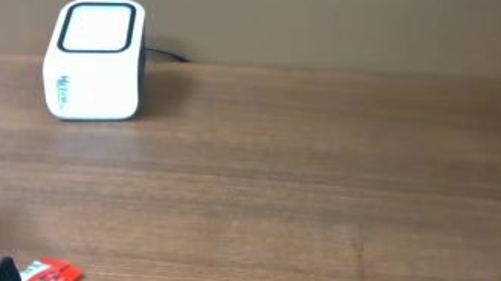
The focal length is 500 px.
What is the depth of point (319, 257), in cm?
34.3
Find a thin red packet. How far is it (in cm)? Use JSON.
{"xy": [49, 275], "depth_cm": 30.5}
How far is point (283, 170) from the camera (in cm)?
43.2
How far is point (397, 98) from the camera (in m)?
0.565
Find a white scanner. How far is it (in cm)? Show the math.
Position in the image: (93, 55)
Endpoints: (45, 58), (142, 61)
Apparent size = sqrt((142 - 45)^2 + (61 - 58)^2) = 97 px
Real size: about 9.4 cm
Depth = focal length * real size / apparent size = 500 * 9.4 / 97 = 48.5 cm
